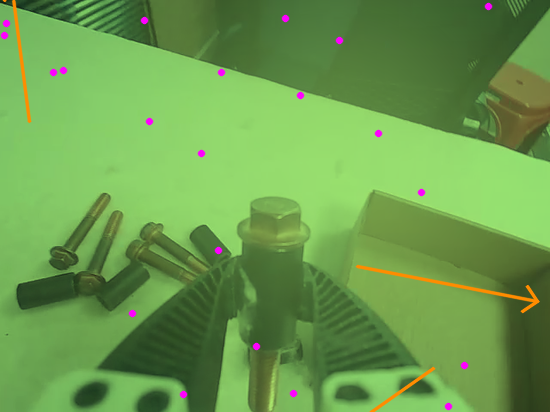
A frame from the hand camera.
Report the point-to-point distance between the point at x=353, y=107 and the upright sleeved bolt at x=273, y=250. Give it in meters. 0.429 metres
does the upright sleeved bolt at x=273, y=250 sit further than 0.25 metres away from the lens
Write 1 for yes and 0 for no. 0
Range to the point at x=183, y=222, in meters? 0.336 metres
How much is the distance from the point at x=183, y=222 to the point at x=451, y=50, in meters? 0.588 metres
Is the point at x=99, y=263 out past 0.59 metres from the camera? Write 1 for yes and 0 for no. 0
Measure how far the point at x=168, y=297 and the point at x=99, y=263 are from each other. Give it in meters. 0.058 metres
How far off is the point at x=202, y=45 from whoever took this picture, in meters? 1.804 metres
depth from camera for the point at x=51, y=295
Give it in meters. 0.259 metres
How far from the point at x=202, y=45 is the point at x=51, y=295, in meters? 1.757 metres
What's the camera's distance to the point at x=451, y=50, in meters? 0.680 metres
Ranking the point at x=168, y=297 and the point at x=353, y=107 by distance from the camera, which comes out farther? the point at x=353, y=107
